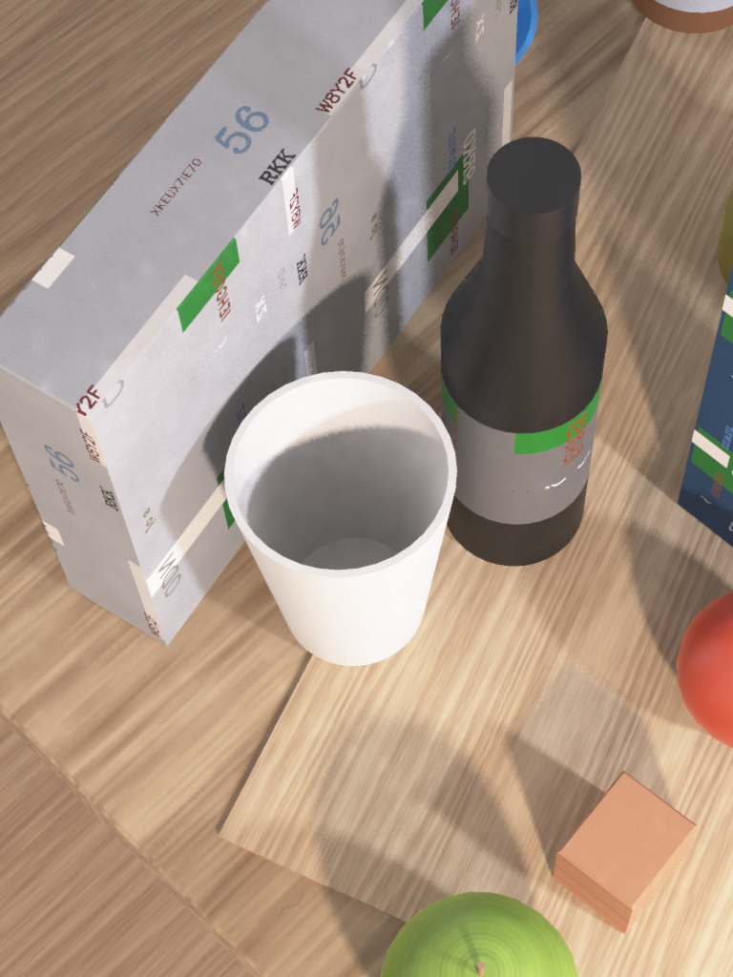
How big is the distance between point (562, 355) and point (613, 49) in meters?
0.310

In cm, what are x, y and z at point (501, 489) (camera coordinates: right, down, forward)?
(5.2, 0.1, 75.0)

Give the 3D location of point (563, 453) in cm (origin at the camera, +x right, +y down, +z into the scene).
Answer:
(7.4, -1.3, 73.1)

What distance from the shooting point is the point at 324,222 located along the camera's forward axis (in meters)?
0.724

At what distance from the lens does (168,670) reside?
2.618 ft

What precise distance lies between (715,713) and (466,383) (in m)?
0.161

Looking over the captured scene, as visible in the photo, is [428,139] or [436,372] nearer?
[428,139]

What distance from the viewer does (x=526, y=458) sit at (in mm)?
725

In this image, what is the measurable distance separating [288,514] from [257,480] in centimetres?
4.3

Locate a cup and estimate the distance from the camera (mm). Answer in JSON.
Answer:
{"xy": [344, 509], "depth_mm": 796}

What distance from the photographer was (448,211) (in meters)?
0.843

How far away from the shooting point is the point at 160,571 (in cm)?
75.3

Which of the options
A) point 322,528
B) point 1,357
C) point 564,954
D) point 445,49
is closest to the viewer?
point 1,357

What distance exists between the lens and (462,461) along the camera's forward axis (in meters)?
0.748

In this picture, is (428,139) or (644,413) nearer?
(428,139)

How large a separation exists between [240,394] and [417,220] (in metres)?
0.129

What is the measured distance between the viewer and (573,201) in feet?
2.023

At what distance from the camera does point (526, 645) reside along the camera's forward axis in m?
0.794
